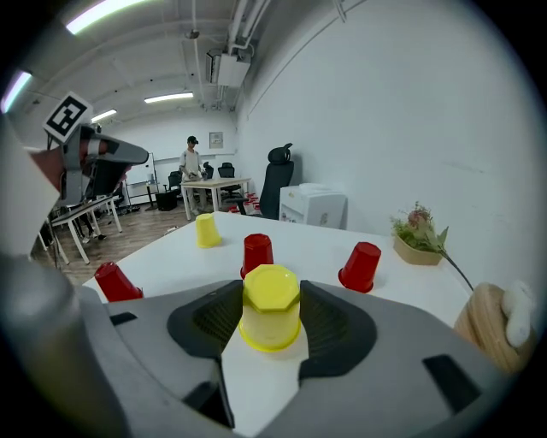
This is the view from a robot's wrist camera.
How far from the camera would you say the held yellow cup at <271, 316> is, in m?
0.084
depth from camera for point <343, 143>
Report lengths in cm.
64.4
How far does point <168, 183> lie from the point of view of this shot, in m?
3.673
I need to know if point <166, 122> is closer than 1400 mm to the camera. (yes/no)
No.
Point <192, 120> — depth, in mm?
3294
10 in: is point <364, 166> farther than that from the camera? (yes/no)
Yes.
